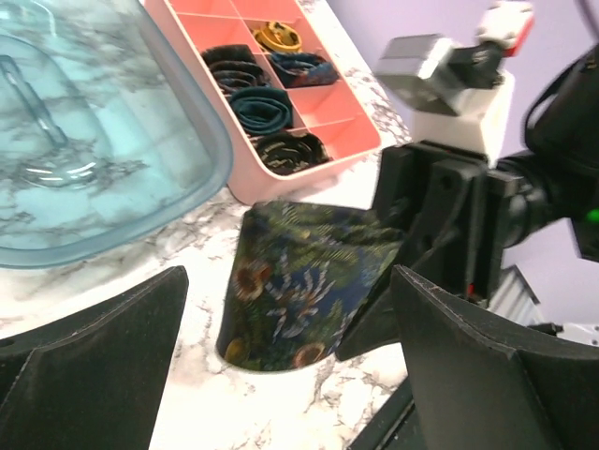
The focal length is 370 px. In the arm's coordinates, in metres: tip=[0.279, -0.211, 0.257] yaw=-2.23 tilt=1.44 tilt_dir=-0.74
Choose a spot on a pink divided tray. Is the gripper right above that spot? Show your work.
Pink divided tray: pixel (197, 25)
Spot straight below the gripper: (274, 283)
Offset right in the picture ≈ -0.040 m
Offset up in the picture ≈ 0.398 m
Picture right, in the arm's axes = (cos(yaw), sin(yaw)) = (cos(-2.23), sin(-2.23)) = (-0.612, -0.790)
Picture up, in the arm's axes = (-sin(yaw), cos(yaw)) = (0.790, -0.612)
Move = offset right · picture right + offset up · picture up = -0.040 · (-0.612, -0.790) + 0.398 · (0.790, -0.612) = (0.339, -0.212) m
New position = tip + move = (0.279, -0.211) + (0.339, -0.212) = (0.618, -0.423) m
Distance to move = √(0.339² + (-0.212)²) = 0.400 m
Lined up (within 0.02 m)? 0.400 ≥ 0.02, so no
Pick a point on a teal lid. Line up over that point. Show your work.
Teal lid: pixel (107, 159)
Spot straight below the gripper: (274, 283)
Offset right in the picture ≈ -0.086 m
Offset up in the picture ≈ 0.196 m
Picture right, in the arm's axes = (cos(yaw), sin(yaw)) = (cos(-2.23), sin(-2.23)) = (-0.612, -0.790)
Picture up, in the arm's axes = (-sin(yaw), cos(yaw)) = (0.790, -0.612)
Move = offset right · picture right + offset up · picture up = -0.086 · (-0.612, -0.790) + 0.196 · (0.790, -0.612) = (0.207, -0.052) m
New position = tip + move = (0.279, -0.211) + (0.207, -0.052) = (0.486, -0.263) m
Distance to move = √(0.207² + (-0.052)²) = 0.213 m
Lined up before the move (within 0.02 m)? 0.213 ≥ 0.02, so no
